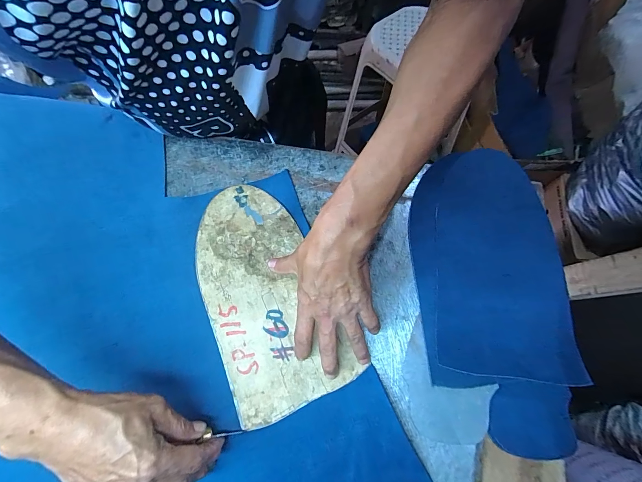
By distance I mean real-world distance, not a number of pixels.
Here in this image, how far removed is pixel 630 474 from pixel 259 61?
2.929 feet

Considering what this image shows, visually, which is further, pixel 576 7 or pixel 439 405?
pixel 576 7

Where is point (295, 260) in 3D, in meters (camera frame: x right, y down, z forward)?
(-0.028, 0.021, 0.331)

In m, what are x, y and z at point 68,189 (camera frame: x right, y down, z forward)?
(-0.350, -0.072, 0.426)

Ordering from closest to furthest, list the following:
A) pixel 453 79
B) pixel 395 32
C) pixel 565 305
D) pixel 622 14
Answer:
pixel 453 79
pixel 565 305
pixel 395 32
pixel 622 14

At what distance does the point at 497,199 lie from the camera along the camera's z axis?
39.9cm

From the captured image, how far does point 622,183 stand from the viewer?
2.942 ft

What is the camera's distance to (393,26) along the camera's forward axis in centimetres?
93.9

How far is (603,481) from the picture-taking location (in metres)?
0.55

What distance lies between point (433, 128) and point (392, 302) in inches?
8.25

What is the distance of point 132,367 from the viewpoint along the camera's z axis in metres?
0.36

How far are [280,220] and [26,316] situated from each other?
325 mm

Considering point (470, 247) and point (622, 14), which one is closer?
point (470, 247)

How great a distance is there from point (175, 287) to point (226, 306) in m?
0.07

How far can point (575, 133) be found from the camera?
49.31 inches

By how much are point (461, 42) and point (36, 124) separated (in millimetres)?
553

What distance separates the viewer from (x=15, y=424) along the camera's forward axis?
221mm

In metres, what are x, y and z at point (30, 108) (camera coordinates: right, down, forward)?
(-0.416, -0.190, 0.440)

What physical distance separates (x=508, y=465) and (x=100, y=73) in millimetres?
575

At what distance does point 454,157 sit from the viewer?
0.41 m

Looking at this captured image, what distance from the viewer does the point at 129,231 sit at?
410 mm

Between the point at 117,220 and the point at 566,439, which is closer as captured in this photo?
the point at 566,439

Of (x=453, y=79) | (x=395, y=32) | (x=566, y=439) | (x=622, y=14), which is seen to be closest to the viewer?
(x=453, y=79)
